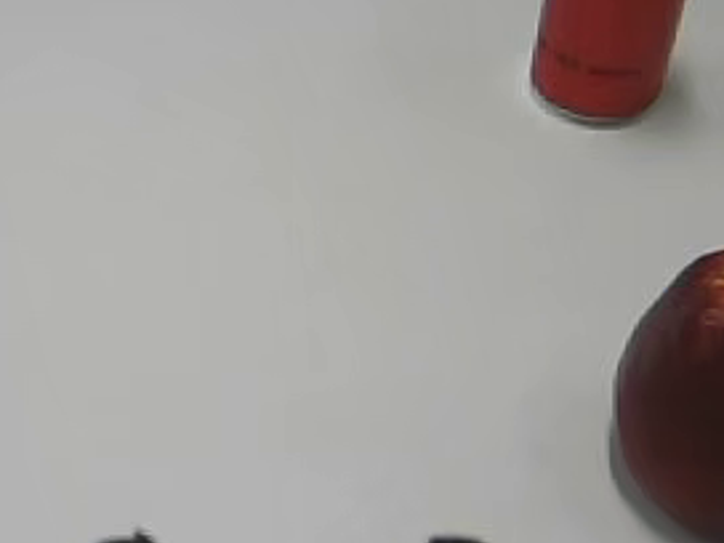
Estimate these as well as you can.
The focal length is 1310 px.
### Find the depth of the spot at pixel x=102, y=318. Reply in plain English.
The spot at pixel x=102, y=318 is at a depth of 0.458 meters.

### the depth at the spot at pixel x=187, y=137? Reply in plain English.
Measured from the camera, the spot at pixel x=187, y=137 is 0.530 meters away.

### Find the distance between the spot at pixel x=672, y=70 and the camera. Reply in plain English.
From the viewpoint of this photo, the spot at pixel x=672, y=70 is 0.571 meters away.

